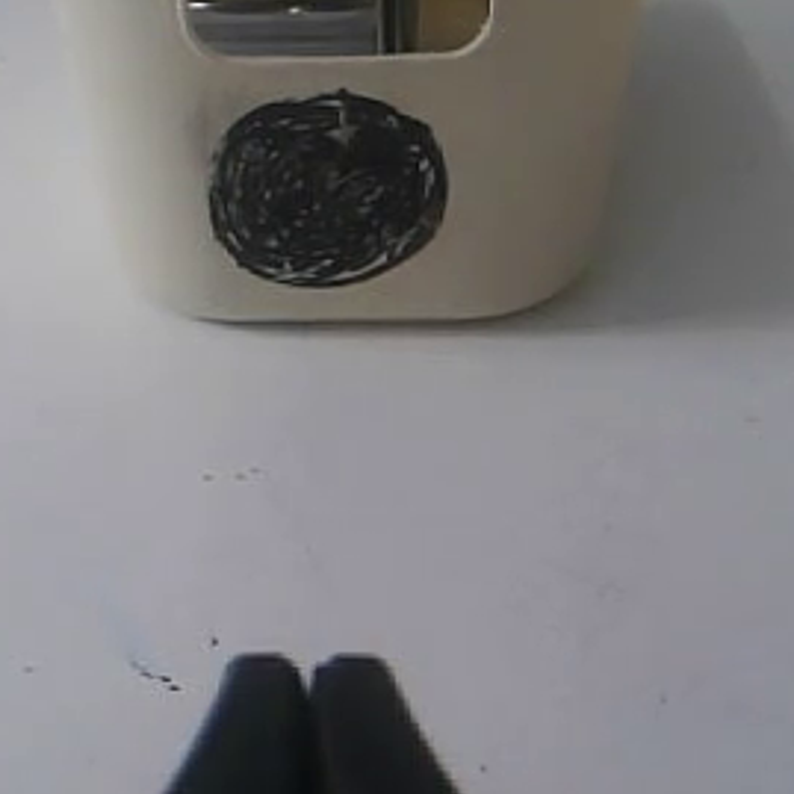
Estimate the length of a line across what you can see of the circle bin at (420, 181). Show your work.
Physical size ≈ 15.6 cm
Edge pixels: (63, 26), (636, 26)
Size in the image = 636 − 63 = 573 px
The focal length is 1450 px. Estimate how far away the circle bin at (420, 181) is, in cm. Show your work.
Distance = focal length × physical size ÷ size in the image = 1450 × 15.6 ÷ 573 = 39.5 cm
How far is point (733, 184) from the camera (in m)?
0.51
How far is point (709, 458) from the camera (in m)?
0.39
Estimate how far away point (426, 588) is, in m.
0.35
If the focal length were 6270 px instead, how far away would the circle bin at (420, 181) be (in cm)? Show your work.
Distance = focal length × physical size ÷ size in the image = 6270 × 15.6 ÷ 573 = 170.7 cm
